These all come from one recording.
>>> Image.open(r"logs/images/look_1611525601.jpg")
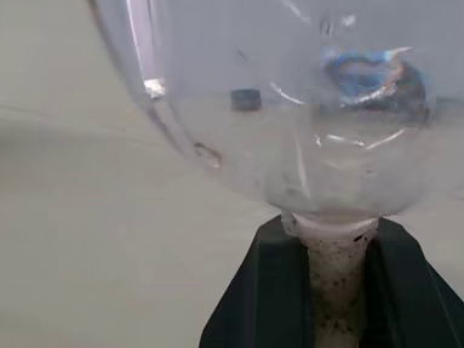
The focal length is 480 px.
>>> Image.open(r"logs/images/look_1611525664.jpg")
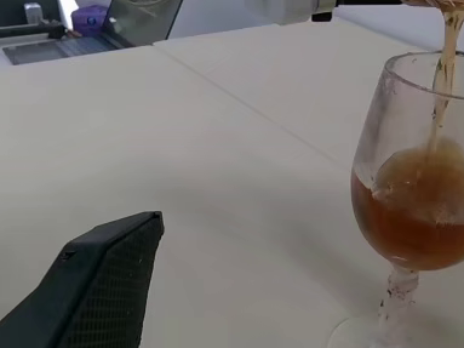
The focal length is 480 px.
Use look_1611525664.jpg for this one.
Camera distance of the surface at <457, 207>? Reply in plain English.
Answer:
The range from the camera to the surface at <457, 207> is 0.179 m.
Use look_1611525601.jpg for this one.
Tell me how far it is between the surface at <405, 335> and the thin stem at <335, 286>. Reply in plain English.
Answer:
Straight-line distance, the surface at <405, 335> to the thin stem at <335, 286>: 0.017 m.
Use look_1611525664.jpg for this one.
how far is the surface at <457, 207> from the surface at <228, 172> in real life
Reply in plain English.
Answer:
The direct distance between the surface at <228, 172> and the surface at <457, 207> works out to 0.278 m.
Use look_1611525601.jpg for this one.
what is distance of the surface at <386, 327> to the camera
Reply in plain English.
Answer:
Measured from the camera, the surface at <386, 327> is 0.063 m away.
